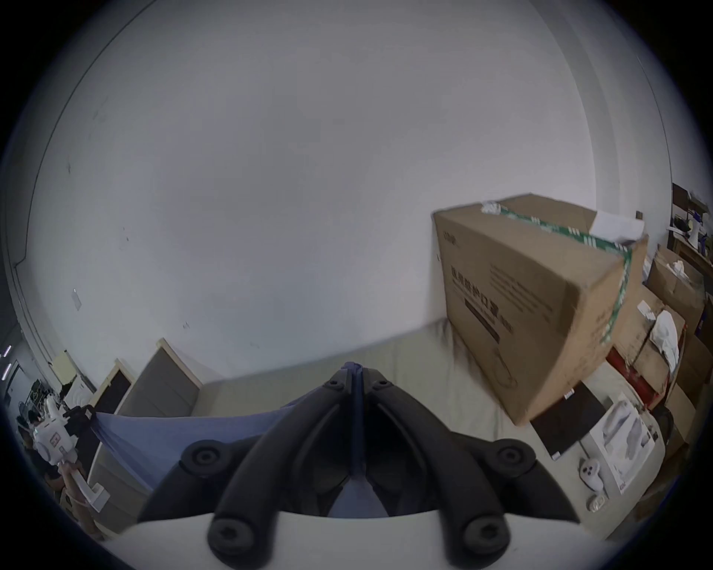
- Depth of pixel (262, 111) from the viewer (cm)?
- Maybe 50.2 centimetres.
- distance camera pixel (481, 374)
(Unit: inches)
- Estimated at 24.6 inches.
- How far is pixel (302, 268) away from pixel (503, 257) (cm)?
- Best guess: 66.0 centimetres.
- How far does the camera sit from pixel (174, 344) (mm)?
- Roughly 880 millimetres.
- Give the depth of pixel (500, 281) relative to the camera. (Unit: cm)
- 44.3 centimetres.
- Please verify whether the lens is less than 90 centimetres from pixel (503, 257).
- Yes.
